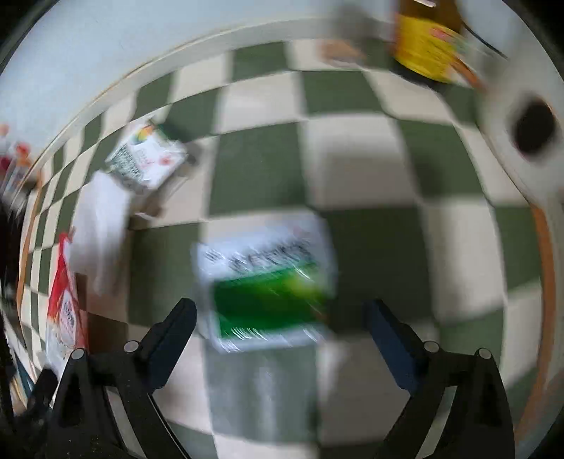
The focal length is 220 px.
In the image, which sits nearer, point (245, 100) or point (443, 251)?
point (443, 251)

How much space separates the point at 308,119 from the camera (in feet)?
0.51

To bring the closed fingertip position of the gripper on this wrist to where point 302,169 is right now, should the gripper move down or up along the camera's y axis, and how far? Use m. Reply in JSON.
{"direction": "up", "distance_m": 0.086}

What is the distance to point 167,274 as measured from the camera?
14.0 cm

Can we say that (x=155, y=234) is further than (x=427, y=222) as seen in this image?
Yes

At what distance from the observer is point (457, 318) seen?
0.11 m

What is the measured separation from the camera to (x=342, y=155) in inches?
5.69

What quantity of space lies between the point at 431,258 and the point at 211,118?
0.21 metres

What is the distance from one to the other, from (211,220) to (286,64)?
188 millimetres

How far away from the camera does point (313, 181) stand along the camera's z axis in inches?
5.62

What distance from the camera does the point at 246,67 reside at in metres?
0.18

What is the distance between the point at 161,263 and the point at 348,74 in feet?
0.80

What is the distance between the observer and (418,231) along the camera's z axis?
125mm

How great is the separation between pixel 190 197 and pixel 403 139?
174 mm

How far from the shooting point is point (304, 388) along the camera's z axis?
0.11 meters

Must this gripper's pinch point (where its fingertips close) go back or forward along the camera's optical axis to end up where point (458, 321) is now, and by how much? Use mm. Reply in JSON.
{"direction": "back", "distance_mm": 24}

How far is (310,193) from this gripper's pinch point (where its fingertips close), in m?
0.07

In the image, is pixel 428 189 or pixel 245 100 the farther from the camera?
pixel 245 100

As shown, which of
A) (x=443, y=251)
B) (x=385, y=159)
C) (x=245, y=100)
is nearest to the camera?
(x=443, y=251)

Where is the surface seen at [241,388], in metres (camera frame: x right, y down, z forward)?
(-0.026, 0.096, 0.115)

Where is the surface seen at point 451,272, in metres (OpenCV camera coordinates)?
(0.116, 0.021, 0.115)

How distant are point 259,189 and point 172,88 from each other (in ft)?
0.64

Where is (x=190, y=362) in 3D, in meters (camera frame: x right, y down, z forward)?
(-0.062, 0.083, 0.123)

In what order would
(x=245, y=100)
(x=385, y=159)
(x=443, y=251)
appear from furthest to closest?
(x=245, y=100), (x=385, y=159), (x=443, y=251)

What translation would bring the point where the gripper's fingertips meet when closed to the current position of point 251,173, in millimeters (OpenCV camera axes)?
(-23, -84, 21)

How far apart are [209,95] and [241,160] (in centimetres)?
10.3

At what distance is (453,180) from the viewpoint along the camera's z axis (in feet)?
0.42
